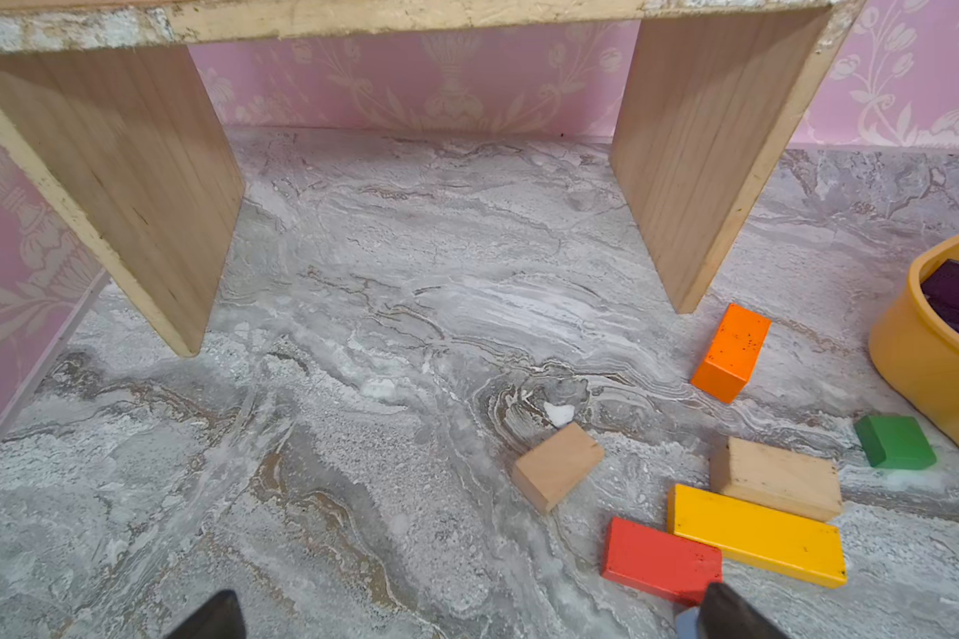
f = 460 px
Tell me the name of whichever is farther from the gripper's fingertips, the purple brick at (957, 285) or the green cube at (893, 439).
Answer:
The purple brick
Which should be considered farther from the gripper's fingertips, the yellow bar or the red block at (654, 562)?
Answer:
The yellow bar
